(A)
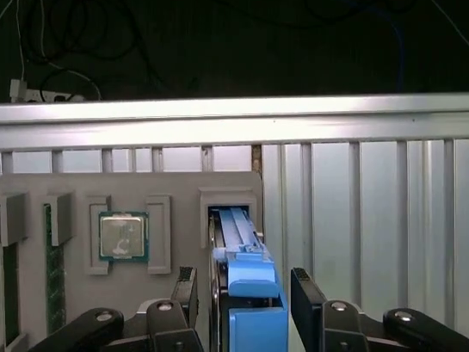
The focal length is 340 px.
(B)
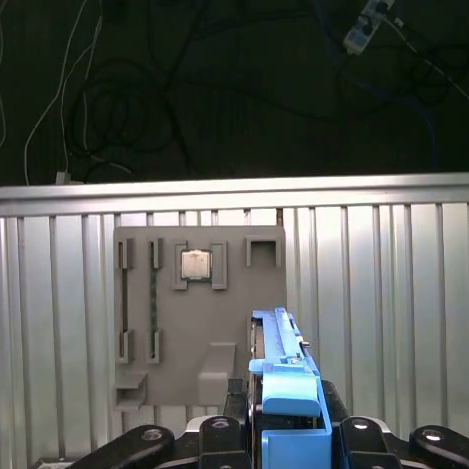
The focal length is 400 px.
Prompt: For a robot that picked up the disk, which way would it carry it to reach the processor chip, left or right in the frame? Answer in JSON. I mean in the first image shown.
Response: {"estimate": "left"}

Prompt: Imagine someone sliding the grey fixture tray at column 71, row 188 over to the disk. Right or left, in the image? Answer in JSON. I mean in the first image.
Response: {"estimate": "right"}

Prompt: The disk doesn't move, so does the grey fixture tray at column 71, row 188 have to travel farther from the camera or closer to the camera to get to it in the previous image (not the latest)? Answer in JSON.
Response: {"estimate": "closer"}

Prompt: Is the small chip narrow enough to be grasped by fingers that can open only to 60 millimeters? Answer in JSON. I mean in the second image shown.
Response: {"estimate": true}

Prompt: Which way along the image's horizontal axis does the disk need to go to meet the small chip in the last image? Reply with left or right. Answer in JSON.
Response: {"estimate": "left"}

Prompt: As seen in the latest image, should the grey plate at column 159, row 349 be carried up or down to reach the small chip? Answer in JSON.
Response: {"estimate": "up"}

